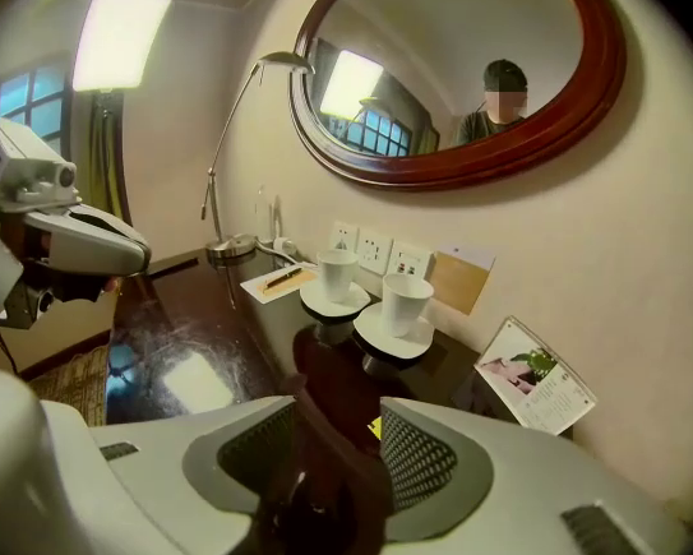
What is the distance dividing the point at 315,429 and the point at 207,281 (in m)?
0.46

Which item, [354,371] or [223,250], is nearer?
[354,371]

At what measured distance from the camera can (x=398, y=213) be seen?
0.39 metres

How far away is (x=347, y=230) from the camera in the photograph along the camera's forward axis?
487mm

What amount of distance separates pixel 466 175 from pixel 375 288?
0.30m

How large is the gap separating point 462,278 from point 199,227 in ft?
4.46

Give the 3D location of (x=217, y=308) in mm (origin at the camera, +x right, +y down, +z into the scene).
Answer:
(-269, 59, 351)

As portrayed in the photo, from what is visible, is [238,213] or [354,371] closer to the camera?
[354,371]

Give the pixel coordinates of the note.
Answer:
[375,425]

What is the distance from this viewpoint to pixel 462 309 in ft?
1.11

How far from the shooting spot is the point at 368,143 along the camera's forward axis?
376 millimetres

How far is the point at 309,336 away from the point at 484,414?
0.984 ft

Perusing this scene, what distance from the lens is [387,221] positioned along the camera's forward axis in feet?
1.35

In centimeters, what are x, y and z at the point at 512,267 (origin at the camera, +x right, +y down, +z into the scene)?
(27.2, -2.3, 26.3)

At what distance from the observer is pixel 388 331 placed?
0.32m

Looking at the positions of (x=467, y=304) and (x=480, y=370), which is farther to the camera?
(x=467, y=304)

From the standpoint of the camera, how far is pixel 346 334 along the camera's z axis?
32.7 cm

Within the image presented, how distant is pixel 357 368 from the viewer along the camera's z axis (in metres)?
0.27
